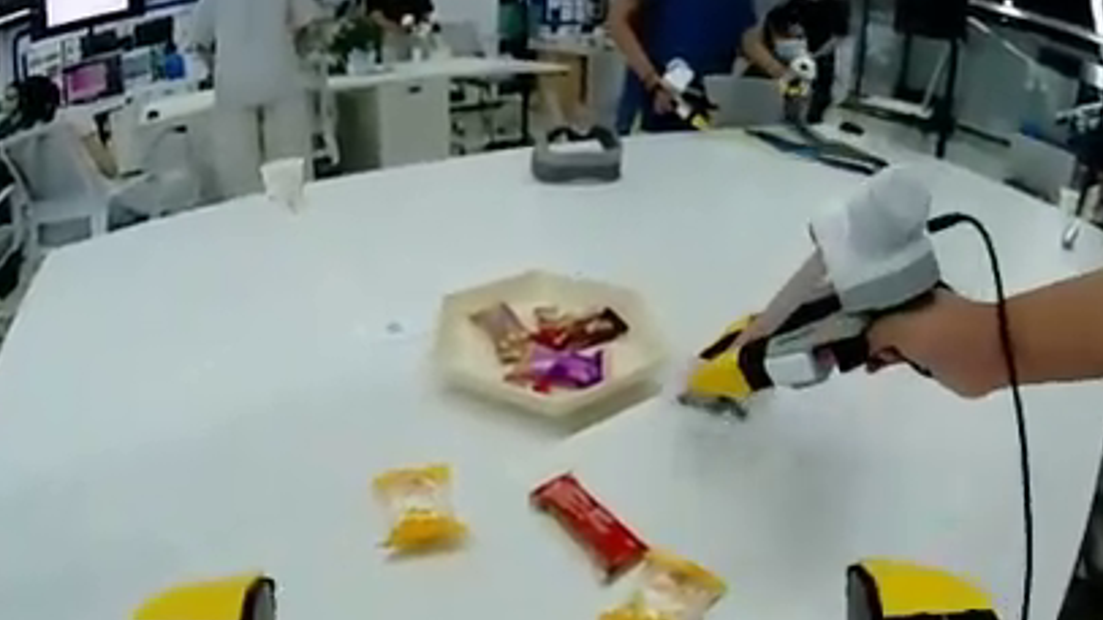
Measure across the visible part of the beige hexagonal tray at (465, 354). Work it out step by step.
Real size ~ 20.5 cm
Edge pixels: (437, 326), (661, 368)
Apparent size = sqrt((661 - 437)**2 + (368 - 326)**2) = 228 px
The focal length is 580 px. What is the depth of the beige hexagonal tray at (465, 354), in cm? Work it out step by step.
Depth = focal length * real size / apparent size = 580 * 20.5 / 228 = 52.1 cm
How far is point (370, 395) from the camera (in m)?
0.463
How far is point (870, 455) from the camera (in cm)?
40.5
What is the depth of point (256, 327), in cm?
54.9
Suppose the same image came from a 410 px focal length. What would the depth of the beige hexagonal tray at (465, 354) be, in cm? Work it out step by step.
Depth = focal length * real size / apparent size = 410 * 20.5 / 228 = 36.9 cm
